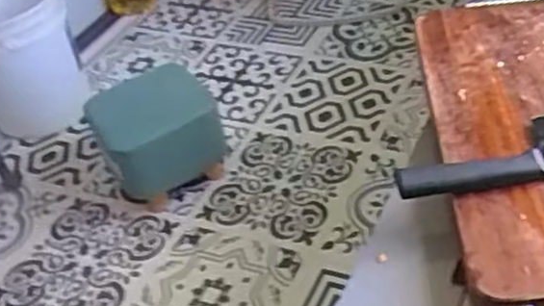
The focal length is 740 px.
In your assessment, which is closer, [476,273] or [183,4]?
[476,273]

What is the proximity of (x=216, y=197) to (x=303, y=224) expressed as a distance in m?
0.243

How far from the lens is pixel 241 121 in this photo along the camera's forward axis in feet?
6.875

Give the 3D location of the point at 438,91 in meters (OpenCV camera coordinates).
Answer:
(0.162, -0.059, 0.710)

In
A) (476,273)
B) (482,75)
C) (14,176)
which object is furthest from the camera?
(14,176)

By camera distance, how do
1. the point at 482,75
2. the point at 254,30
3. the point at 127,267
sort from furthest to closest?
the point at 254,30 → the point at 127,267 → the point at 482,75

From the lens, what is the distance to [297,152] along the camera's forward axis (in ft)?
6.363

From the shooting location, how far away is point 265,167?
6.362 feet

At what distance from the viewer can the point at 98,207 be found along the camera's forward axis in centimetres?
192.4

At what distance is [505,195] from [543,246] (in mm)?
57

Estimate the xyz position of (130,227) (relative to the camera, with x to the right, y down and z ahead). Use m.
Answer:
(-0.332, 0.174, 1.867)

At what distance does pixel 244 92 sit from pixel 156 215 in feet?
1.588

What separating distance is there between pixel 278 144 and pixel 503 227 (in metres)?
1.432

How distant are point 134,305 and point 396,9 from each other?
119.9 centimetres

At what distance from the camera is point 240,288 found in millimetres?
1668

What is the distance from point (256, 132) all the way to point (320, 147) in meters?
0.206

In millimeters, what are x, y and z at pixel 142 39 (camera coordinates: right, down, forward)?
(-420, -375, 2504)

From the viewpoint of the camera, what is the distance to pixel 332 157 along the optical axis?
1.918 meters

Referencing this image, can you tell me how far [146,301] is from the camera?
67.07 inches

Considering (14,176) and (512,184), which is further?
(14,176)

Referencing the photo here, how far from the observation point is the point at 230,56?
230.5 centimetres

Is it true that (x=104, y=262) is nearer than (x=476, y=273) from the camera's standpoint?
No

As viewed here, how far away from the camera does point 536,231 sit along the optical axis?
564mm
